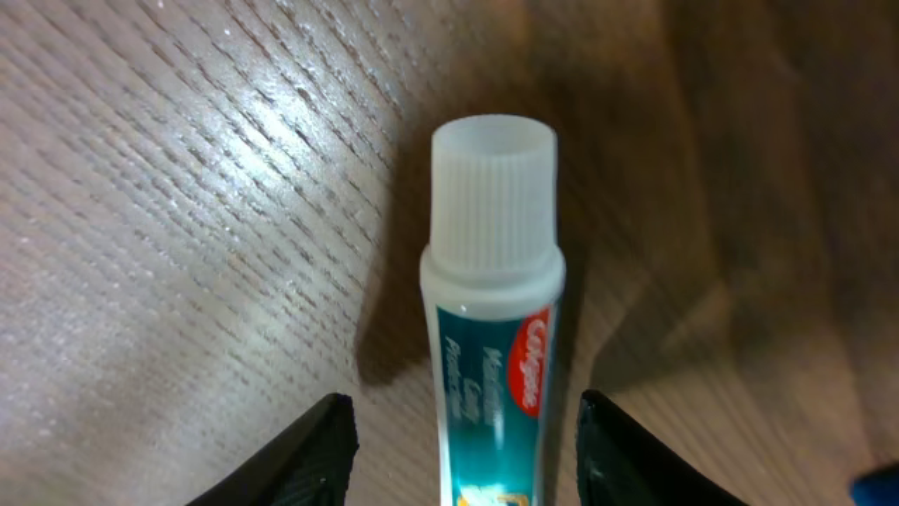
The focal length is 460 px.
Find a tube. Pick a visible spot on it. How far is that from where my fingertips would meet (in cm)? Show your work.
Where the fingertips would meet: at (448, 415), depth ≈ 9.5 cm
Tube: at (492, 257), depth ≈ 6.0 cm
Forward = object depth - fingertip depth = 6.0 - 9.5 = -3.5 cm
Right of the fingertips ≈ 0.6 cm
Down from the fingertips ≈ -3.3 cm
Total distance = √(forward² + right² + down²) = √((-3.5)² + 0.6² + (-3.3)²) = 4.8 cm
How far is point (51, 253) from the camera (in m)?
0.087
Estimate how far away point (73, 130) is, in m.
0.075
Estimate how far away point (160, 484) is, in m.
0.124
